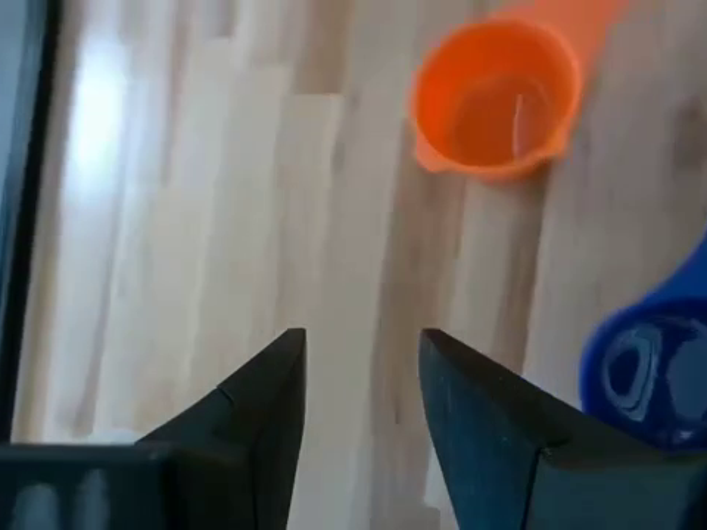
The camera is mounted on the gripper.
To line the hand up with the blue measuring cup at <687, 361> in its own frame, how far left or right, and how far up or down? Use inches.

right: 6.5 and down: 2.6

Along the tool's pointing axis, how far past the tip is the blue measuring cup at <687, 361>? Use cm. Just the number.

10.5

